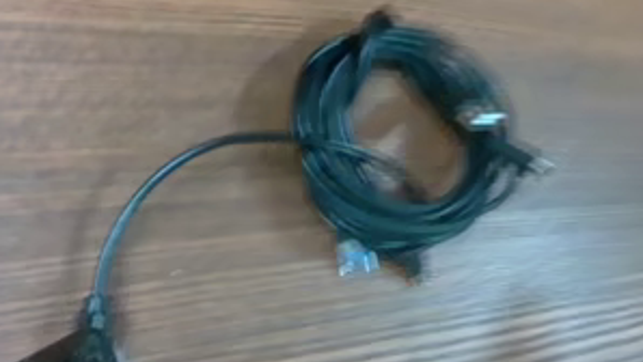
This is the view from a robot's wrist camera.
At what distance from the camera does the surface at (20, 225) appear? Use a full sentence. -> The distance between the lens and the surface at (20, 225) is 9.4 inches.
So is the surface at (169, 141) further from the camera than 4 inches, would you say? -> yes
i need the depth for the surface at (277, 22)
Use a full sentence. -> The surface at (277, 22) appears at a camera distance of 11.4 inches.
Checking: how far is the surface at (152, 326) from my camera right now? Use a full sentence. -> The surface at (152, 326) is at a depth of 9.8 inches.
